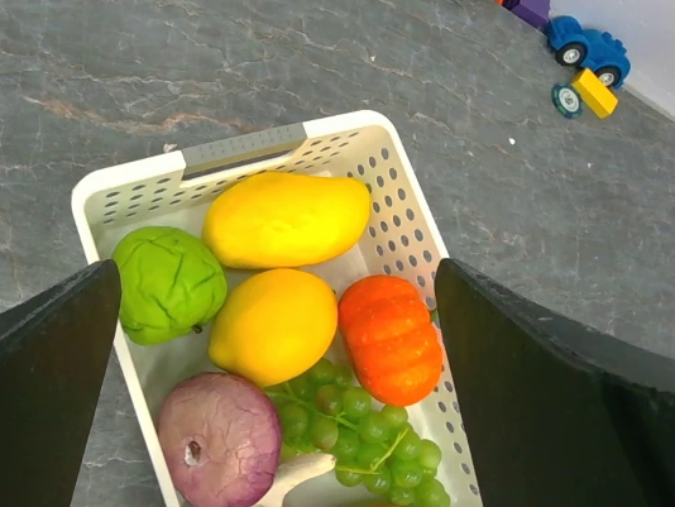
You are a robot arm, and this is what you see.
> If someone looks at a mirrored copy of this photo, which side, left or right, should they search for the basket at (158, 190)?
right
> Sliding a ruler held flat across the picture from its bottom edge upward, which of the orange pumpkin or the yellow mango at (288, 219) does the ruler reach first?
the orange pumpkin
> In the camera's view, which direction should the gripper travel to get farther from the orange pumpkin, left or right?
left
